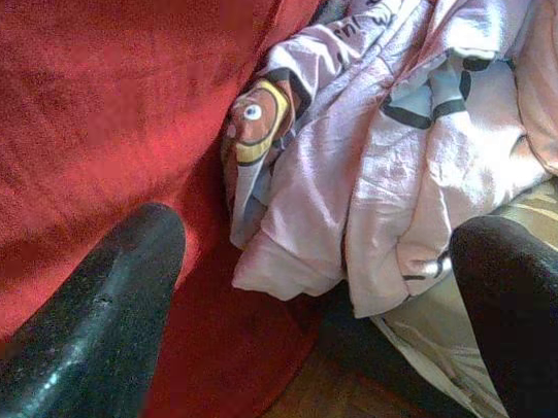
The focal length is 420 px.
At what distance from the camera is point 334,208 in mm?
308

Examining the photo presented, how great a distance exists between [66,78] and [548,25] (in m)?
0.34

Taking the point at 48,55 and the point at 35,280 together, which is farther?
the point at 35,280

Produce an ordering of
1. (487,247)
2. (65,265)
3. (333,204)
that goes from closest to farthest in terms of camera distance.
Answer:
(487,247) → (65,265) → (333,204)

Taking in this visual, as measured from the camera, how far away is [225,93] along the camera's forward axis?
25.8 centimetres

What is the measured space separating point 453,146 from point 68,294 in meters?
0.28

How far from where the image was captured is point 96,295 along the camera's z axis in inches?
2.57

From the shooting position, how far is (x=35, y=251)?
16.0 cm

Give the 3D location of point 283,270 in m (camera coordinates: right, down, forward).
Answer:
(0.003, 0.049, 0.328)

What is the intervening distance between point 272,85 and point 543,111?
0.22m

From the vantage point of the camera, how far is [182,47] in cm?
16.8

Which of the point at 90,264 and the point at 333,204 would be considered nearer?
the point at 90,264

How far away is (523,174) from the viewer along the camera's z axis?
1.070 feet

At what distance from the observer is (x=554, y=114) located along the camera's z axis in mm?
328

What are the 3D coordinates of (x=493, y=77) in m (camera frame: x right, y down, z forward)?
(0.179, -0.110, 0.343)

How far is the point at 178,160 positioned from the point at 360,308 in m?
0.20

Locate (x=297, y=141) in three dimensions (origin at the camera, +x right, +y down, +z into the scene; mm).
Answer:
(14, -52, 324)

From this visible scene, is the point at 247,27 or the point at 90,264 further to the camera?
the point at 247,27

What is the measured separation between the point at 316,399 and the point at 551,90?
564 mm

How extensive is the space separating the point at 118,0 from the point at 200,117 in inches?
4.42

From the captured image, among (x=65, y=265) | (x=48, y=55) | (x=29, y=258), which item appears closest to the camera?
(x=48, y=55)

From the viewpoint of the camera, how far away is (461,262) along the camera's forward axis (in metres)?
0.10

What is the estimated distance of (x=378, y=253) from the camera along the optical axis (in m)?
0.31
